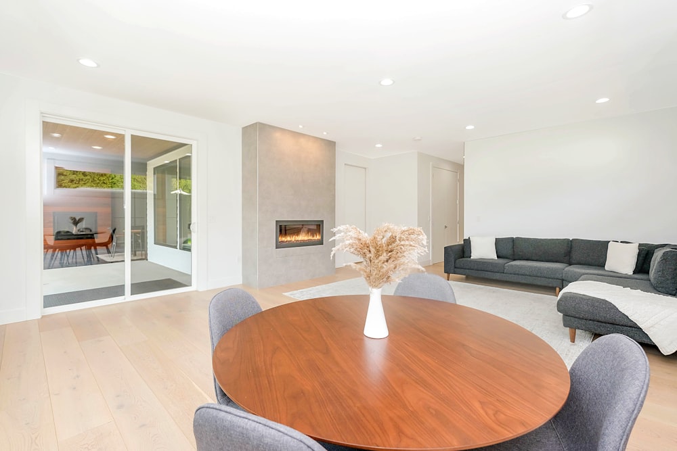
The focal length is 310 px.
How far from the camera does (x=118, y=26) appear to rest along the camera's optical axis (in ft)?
7.72

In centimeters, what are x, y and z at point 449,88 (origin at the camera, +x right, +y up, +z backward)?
(123, 152, -345)

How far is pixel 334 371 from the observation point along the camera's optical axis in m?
0.92

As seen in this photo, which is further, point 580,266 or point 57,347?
point 580,266

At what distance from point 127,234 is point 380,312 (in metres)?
4.08

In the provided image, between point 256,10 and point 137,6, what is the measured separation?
81 cm

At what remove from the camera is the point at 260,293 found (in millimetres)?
4504

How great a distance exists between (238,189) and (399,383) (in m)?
4.64

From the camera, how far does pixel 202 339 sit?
284cm

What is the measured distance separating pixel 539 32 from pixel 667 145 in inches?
132

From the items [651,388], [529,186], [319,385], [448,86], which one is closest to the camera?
[319,385]

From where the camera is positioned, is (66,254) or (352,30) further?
(66,254)

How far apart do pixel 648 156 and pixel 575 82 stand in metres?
2.06

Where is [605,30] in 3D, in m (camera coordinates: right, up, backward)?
(2.05, 1.50, -2.38)

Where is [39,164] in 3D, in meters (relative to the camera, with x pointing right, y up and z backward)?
(-3.25, 0.66, -3.37)

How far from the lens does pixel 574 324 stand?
106 inches

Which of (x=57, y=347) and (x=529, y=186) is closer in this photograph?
(x=57, y=347)

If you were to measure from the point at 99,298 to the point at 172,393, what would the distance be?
8.82 feet

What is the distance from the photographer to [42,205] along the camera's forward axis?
135 inches

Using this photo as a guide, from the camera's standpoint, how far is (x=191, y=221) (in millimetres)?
4602

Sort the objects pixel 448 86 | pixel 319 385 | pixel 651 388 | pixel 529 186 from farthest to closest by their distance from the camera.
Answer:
pixel 529 186 → pixel 448 86 → pixel 651 388 → pixel 319 385

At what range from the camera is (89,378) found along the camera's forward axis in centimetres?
215

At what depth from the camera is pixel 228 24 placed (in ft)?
7.55
